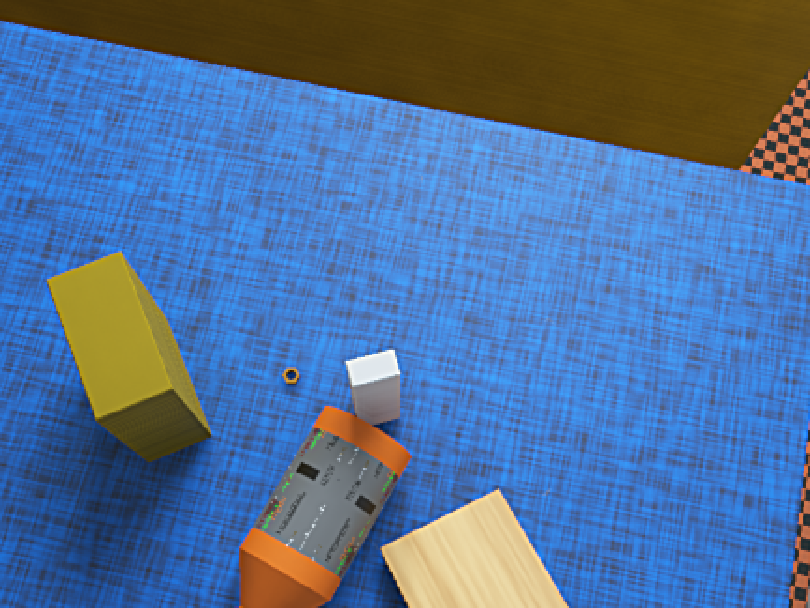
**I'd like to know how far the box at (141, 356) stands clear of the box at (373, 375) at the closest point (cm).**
9.1 cm

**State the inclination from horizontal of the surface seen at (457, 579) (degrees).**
18°

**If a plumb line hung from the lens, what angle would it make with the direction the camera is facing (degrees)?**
19°

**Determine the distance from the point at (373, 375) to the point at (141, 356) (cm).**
12.3 cm

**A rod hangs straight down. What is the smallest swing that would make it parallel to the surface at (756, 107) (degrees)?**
0°

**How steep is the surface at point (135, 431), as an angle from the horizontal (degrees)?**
90°

